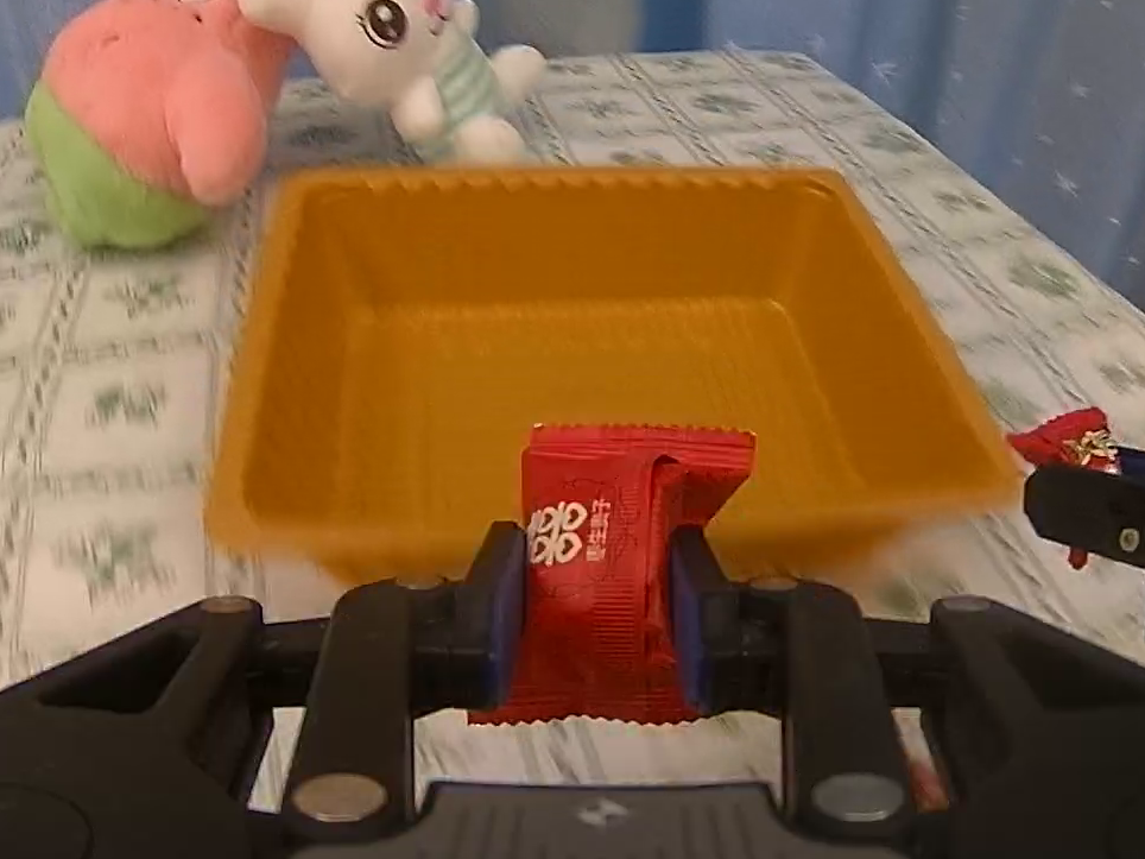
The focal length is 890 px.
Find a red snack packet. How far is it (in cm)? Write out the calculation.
Pixel: (608, 497)
Opposite edges: (588, 715), (643, 427)
Apparent span = √((643 - 588)² + (715 - 427)²) = 293 px
Physical span ≈ 4.9 cm
Depth = focal length · physical span / apparent span = 890 · 4.9 / 293 = 14.9 cm
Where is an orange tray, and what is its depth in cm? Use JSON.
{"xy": [430, 314], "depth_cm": 42.2}
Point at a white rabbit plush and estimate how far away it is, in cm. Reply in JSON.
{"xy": [384, 30], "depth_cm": 45.7}
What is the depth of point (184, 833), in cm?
5.2
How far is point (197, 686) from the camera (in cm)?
7.4
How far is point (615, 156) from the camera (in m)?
0.573
